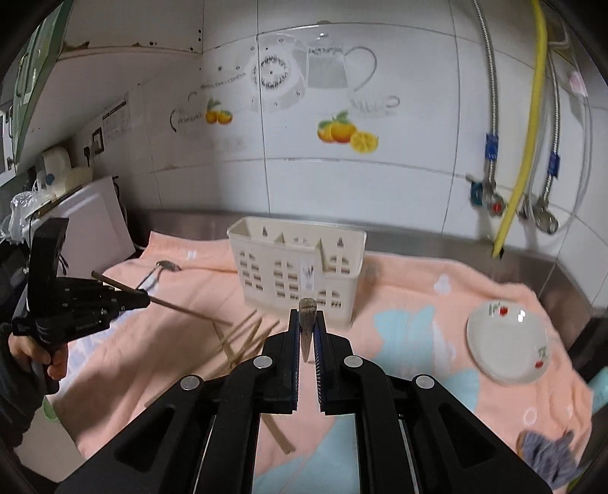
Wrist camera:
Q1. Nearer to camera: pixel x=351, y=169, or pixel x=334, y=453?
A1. pixel x=334, y=453

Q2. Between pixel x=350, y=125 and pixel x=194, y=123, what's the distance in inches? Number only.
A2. 12.4

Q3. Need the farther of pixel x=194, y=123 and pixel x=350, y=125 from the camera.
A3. pixel x=194, y=123

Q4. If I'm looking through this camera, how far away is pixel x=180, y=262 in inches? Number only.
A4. 19.9

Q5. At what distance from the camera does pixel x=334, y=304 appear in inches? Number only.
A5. 12.8

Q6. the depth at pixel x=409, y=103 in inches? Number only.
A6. 10.7

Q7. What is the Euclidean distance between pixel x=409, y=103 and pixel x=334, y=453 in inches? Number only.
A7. 18.8

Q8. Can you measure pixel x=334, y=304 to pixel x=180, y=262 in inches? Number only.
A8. 15.2

